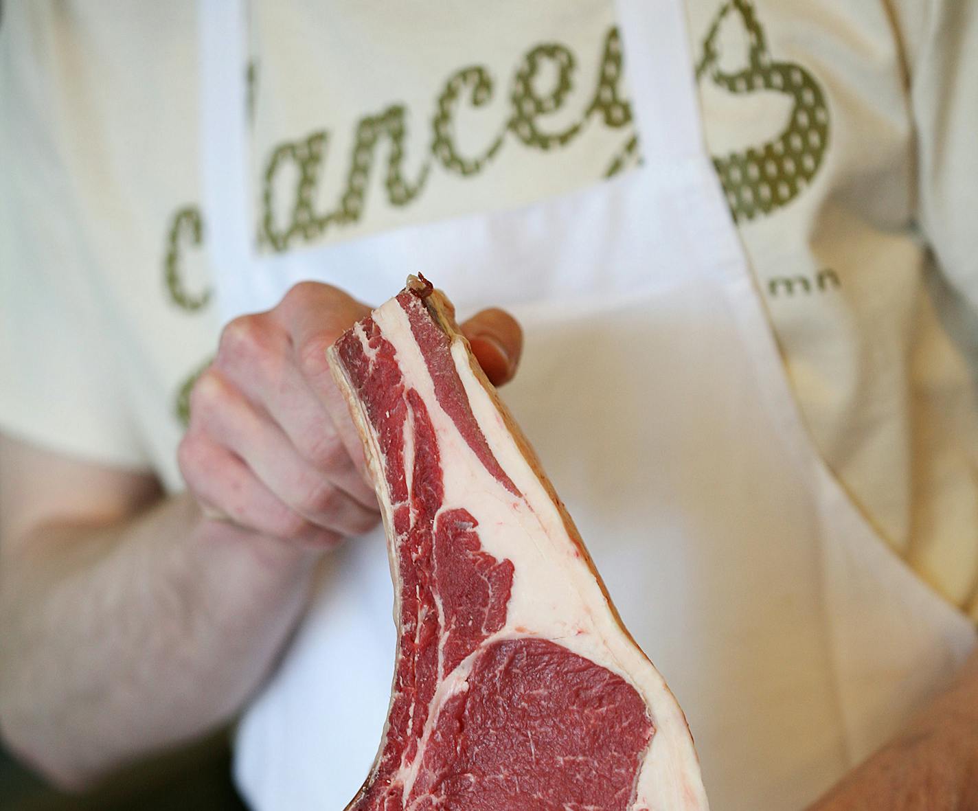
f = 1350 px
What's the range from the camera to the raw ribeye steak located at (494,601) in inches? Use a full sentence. Along the camera's viewing axis, the raw ribeye steak located at (494,601) is 17.2 inches out.
